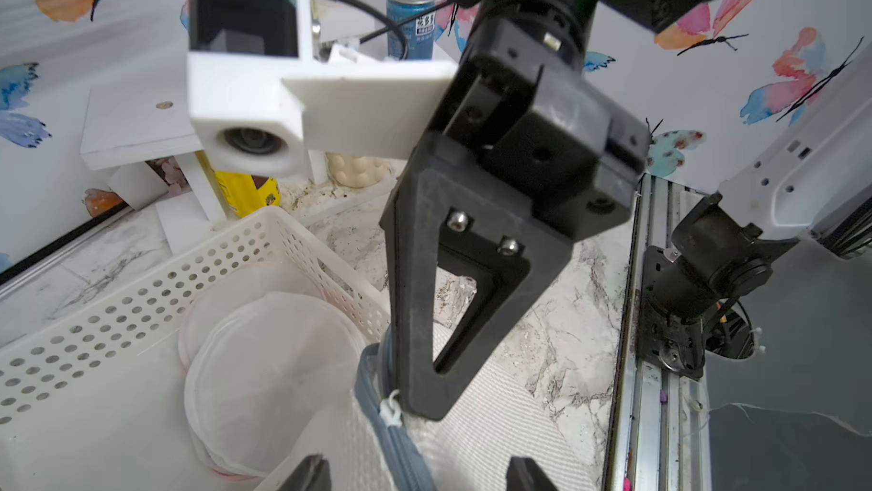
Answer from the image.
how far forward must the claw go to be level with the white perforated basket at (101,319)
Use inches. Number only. 8.1
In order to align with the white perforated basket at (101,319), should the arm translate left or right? left
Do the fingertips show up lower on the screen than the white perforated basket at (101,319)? yes
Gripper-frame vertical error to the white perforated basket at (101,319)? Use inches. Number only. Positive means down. 3.1
